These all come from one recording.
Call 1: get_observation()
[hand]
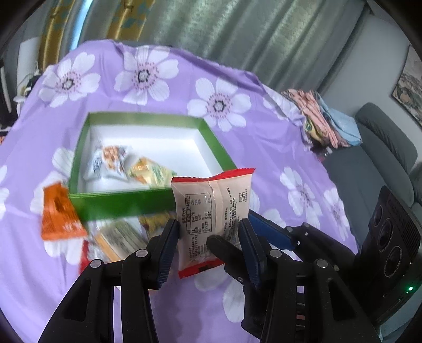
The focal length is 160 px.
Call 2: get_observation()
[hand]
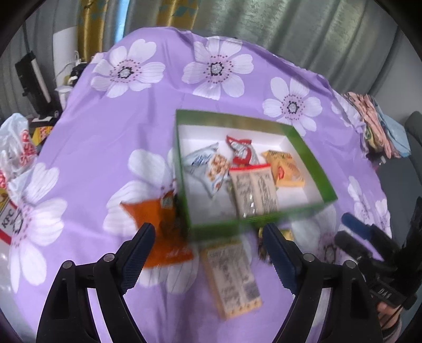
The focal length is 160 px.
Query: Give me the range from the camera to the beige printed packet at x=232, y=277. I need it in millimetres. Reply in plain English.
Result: 176 mm from the camera.
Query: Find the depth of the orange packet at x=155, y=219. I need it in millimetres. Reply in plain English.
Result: Close to 165 mm.
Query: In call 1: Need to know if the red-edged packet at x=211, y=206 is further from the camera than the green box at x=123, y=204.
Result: no
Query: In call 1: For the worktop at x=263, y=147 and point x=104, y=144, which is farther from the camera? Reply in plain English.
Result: That would be the worktop at x=263, y=147.
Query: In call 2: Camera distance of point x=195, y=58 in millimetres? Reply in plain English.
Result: Depth: 379 mm.
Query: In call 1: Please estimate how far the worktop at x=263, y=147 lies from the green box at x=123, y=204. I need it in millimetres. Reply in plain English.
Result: About 507 mm, straight-line.
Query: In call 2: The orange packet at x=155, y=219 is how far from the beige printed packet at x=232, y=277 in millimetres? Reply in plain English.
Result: Looks like 117 mm.
